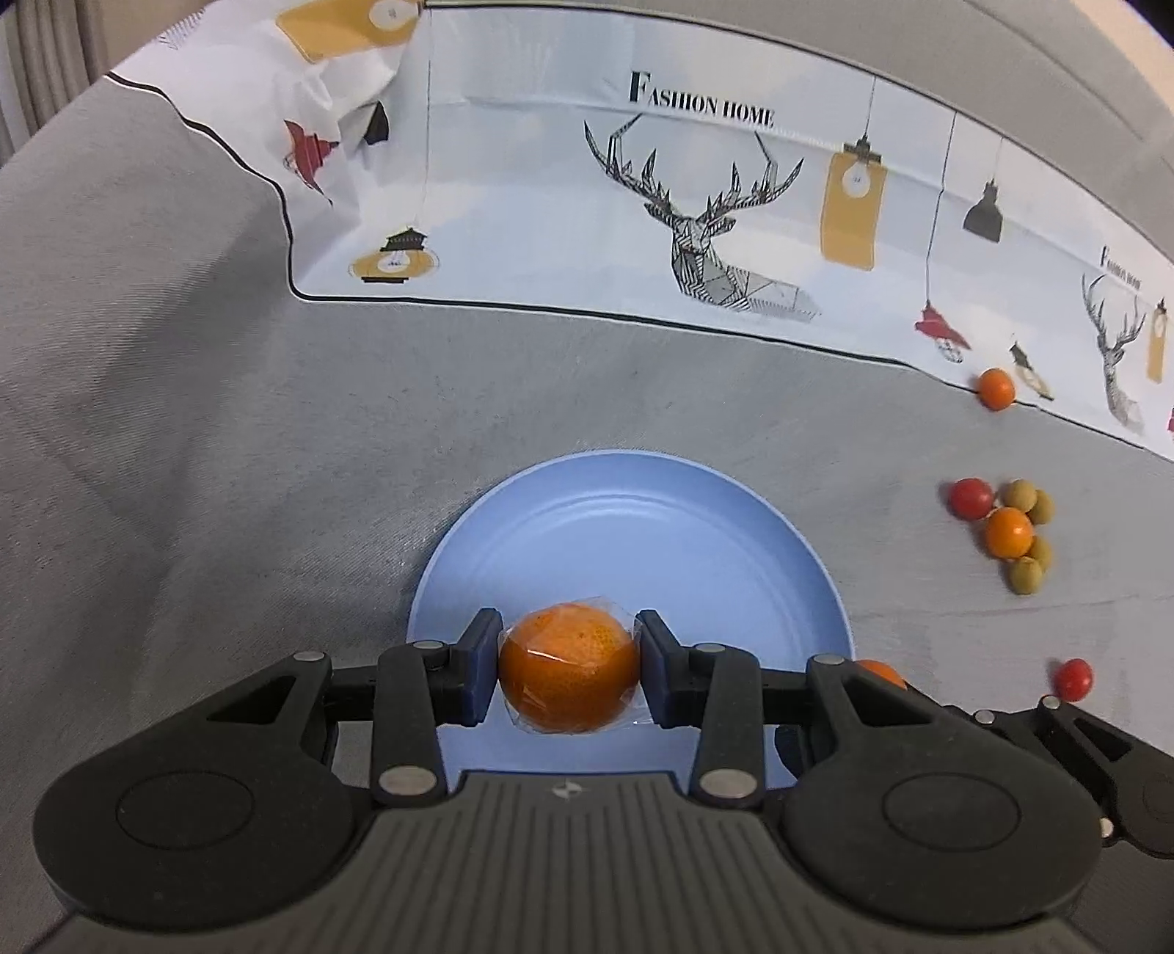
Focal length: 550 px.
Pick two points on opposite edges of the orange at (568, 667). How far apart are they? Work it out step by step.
Physical size: about 3.2 cm
Endpoints: (521, 715), (616, 620)
Size in the image = sqrt((616 - 521)^2 + (715 - 620)^2) = 134 px
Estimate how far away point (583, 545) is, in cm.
24.9
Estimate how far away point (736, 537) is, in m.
0.26
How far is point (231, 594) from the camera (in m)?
0.21
